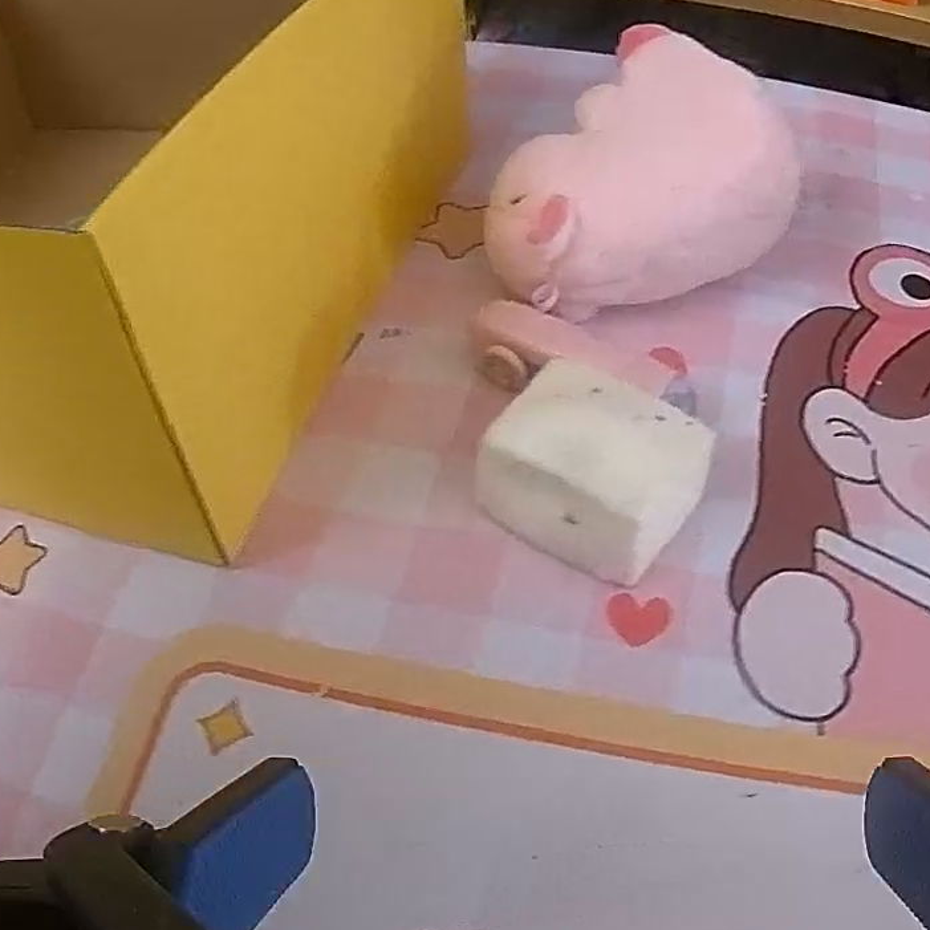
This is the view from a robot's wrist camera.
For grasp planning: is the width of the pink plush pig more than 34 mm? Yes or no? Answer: yes
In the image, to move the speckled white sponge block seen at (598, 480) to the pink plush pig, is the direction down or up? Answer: up
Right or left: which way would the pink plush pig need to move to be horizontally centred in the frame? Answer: left
